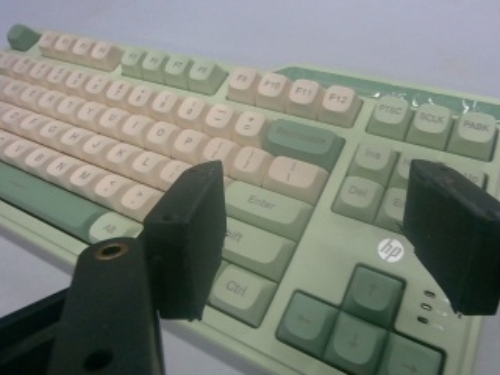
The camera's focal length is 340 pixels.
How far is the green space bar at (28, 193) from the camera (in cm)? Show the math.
True size ~ 1.7 cm
Edge pixels: (22, 208), (35, 178)
Apparent size = sqrt((35 - 22)**2 + (208 - 178)**2) = 33 px
Depth = focal length * true size / apparent size = 340 * 1.7 / 33 = 17.5 cm
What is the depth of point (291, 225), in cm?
14.2
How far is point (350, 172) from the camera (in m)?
0.15
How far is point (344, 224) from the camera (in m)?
0.14
